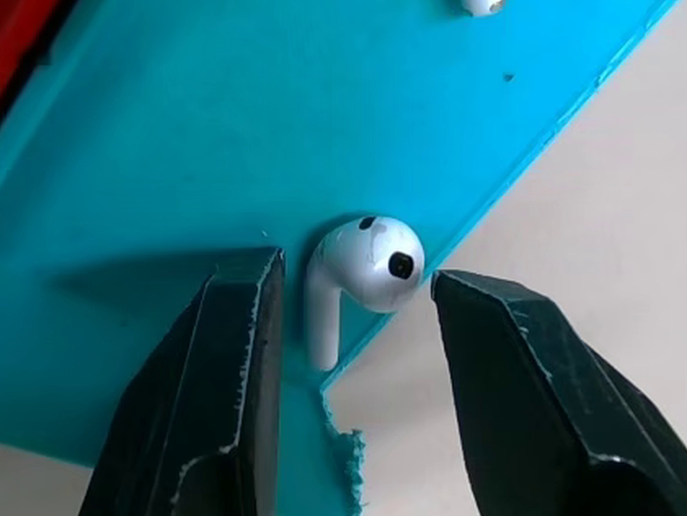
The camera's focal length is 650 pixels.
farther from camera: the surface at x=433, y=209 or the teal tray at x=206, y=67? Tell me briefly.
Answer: The surface at x=433, y=209 is farther.
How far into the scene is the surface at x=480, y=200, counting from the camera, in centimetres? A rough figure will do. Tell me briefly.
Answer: Depth: 11 cm.
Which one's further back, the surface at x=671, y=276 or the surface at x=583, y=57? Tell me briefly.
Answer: That would be the surface at x=671, y=276.
